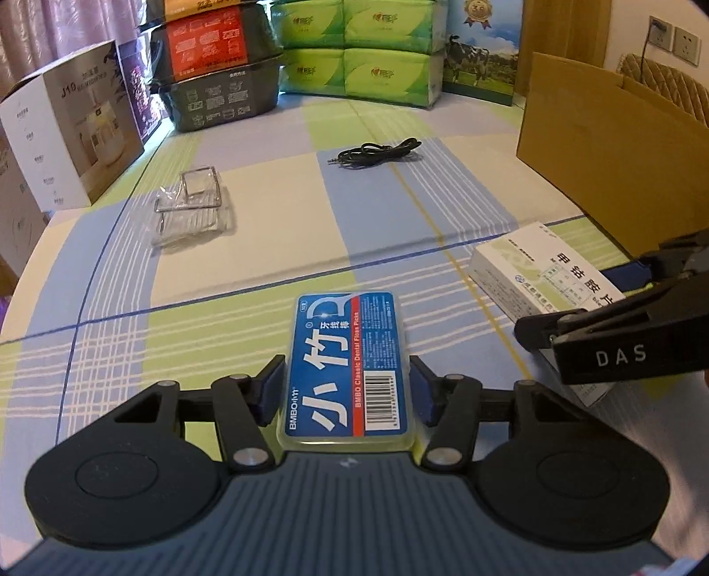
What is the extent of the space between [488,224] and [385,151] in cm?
12.9

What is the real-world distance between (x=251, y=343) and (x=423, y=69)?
16.00 inches

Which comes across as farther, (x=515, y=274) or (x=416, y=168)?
(x=416, y=168)

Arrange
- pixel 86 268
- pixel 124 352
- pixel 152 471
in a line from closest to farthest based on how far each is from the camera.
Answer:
pixel 152 471
pixel 124 352
pixel 86 268

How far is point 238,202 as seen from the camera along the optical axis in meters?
0.278

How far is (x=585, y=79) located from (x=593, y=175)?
9.0 centimetres

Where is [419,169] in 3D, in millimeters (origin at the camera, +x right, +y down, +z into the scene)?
(69, -109, 305)

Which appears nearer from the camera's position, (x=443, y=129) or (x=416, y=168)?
(x=416, y=168)

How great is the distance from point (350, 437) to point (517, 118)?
0.504m

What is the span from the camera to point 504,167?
0.310m

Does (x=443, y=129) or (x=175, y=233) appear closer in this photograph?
(x=175, y=233)

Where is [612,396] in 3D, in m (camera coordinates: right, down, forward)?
(0.157, 0.068, 0.141)

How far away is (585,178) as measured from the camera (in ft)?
0.789

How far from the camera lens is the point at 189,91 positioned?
0.357 m

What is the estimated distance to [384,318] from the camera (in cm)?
15.1

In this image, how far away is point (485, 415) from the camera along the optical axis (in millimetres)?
90

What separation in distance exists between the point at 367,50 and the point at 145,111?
347mm

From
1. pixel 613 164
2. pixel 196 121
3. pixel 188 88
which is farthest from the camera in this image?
pixel 196 121

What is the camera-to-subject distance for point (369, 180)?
292 millimetres

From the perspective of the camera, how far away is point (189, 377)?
0.168 metres

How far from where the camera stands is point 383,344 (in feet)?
0.463

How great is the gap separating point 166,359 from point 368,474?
0.166 meters

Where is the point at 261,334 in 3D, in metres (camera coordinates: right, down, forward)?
(-0.051, 0.031, 0.188)
